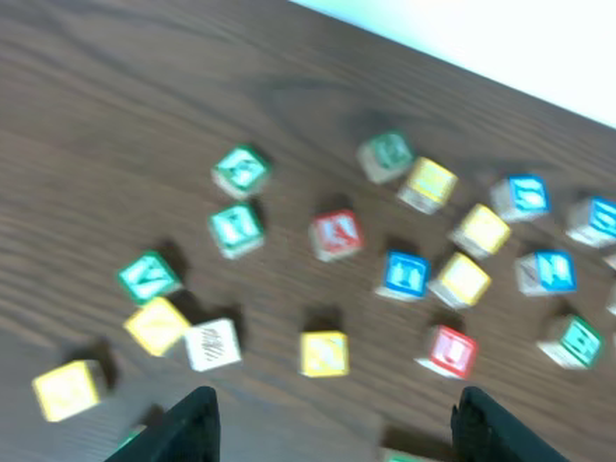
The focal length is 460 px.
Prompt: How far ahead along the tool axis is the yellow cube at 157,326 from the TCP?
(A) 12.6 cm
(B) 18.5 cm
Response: B

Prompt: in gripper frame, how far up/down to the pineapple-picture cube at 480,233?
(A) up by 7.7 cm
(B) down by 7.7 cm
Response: B

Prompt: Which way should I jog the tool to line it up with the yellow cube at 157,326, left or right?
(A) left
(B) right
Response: A

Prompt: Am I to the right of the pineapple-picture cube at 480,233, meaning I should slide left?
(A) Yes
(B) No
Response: B

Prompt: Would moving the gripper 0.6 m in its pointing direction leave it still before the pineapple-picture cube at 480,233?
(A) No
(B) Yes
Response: A

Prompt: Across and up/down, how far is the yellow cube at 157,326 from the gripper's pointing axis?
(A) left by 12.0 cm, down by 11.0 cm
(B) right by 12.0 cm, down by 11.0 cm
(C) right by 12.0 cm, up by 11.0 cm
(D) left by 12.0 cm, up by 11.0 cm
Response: A

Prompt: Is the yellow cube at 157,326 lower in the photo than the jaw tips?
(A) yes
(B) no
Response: B

